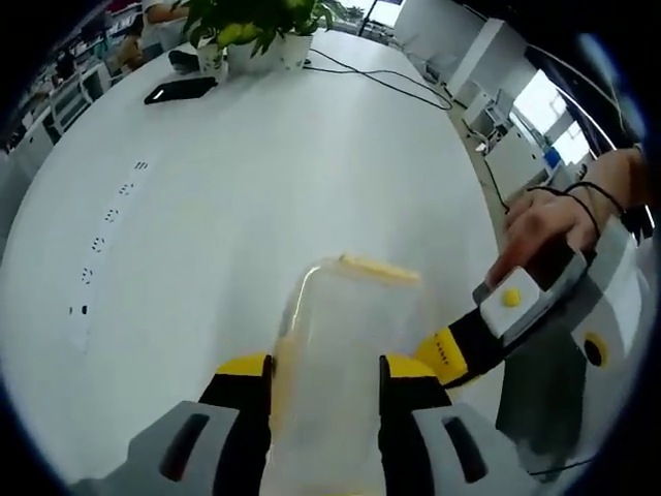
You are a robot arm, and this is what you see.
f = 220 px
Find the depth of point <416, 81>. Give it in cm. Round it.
Roughly 59 centimeters.
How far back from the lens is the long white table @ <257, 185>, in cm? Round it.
Roughly 24 centimeters.
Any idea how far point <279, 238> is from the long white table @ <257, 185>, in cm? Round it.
Roughly 7 centimeters.
